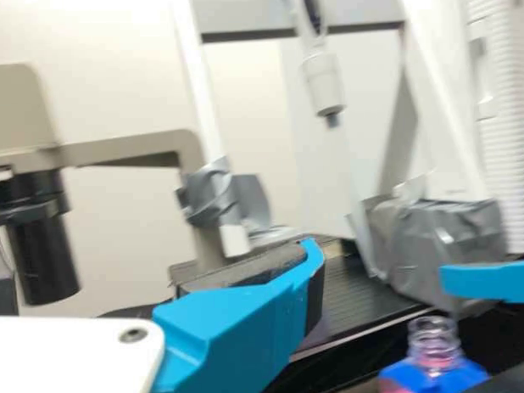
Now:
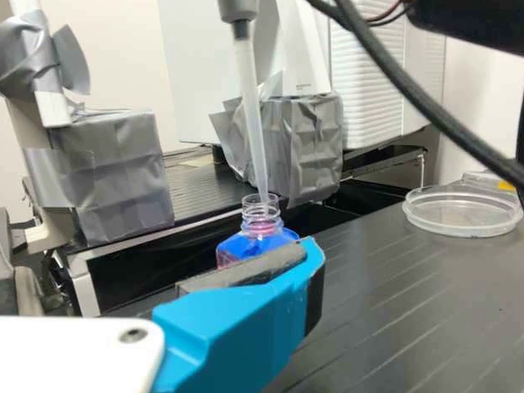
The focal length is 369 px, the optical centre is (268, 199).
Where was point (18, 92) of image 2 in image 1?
[205, 224]
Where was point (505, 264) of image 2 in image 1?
out of view
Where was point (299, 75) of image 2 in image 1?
[449, 179]
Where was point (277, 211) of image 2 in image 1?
[451, 340]
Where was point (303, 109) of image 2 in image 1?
[460, 218]
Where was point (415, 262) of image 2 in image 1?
out of view
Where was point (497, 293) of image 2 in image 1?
out of view
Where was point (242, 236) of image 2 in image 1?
[410, 365]
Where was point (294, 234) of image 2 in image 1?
[473, 369]
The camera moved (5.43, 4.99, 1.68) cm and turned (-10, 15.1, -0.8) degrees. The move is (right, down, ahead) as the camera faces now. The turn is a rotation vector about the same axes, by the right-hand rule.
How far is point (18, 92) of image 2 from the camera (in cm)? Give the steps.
Match in image 1: (205, 224)
Lens distortion: small
Without the rotation = (205, 224) rotated by (10, -15.1, 0.8) degrees = (97, 157)
Shift in x = 97 - 18 = 79 px
Pixels from centre = 97 - 268 = -171 px
Depth = (focal length * move right - pixels from centre * move ahead) / shift = (369 * 5.43 - (-171) * 1.68) / 79 = (2003.67 - (-287.28)) / 79 = 2290.95 / 79 = 29.0 cm
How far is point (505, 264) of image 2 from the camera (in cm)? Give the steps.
Match in image 1: out of view, so can't triangulate
Depth: about 26.0 cm
